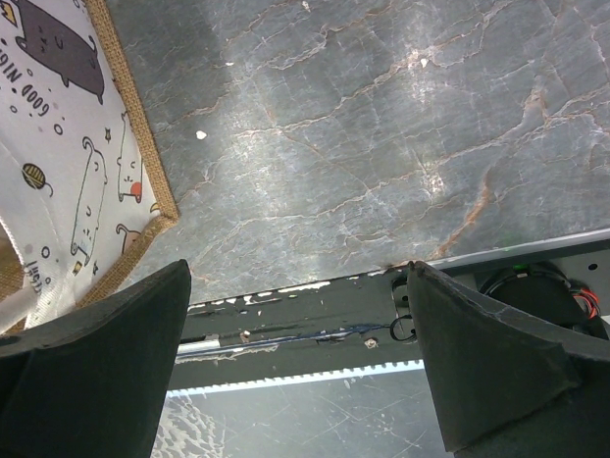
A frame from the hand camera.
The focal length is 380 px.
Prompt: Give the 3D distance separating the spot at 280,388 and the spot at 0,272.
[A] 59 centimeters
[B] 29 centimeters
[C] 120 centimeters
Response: B

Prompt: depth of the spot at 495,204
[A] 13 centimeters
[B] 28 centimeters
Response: B

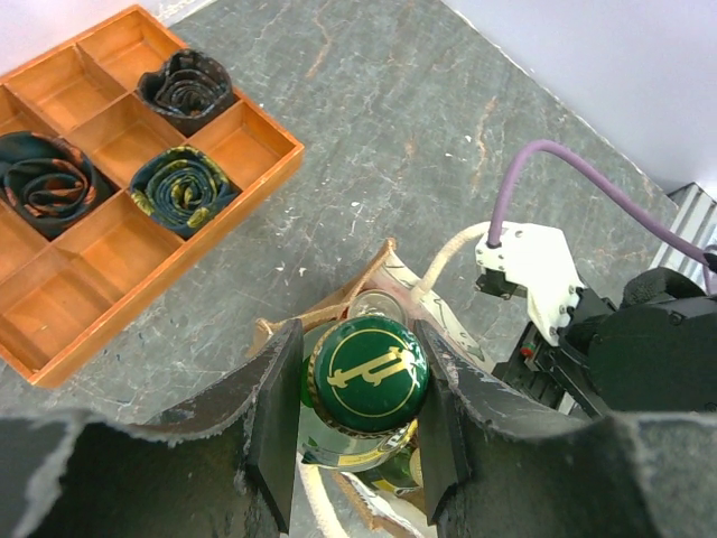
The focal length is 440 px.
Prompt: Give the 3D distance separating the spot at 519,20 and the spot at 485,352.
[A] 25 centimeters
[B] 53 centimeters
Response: B

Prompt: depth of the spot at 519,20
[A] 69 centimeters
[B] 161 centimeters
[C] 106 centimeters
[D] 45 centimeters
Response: A

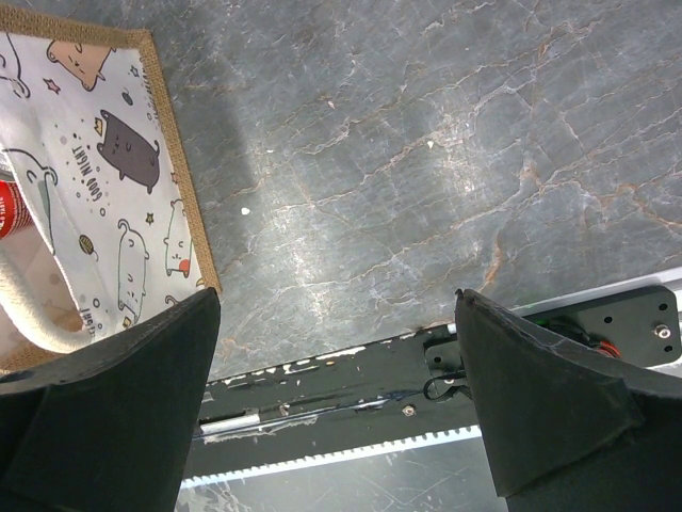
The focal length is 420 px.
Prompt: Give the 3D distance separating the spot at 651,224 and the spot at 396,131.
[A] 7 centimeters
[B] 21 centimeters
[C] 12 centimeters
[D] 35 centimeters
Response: B

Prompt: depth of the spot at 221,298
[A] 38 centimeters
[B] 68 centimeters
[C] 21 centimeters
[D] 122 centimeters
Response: A

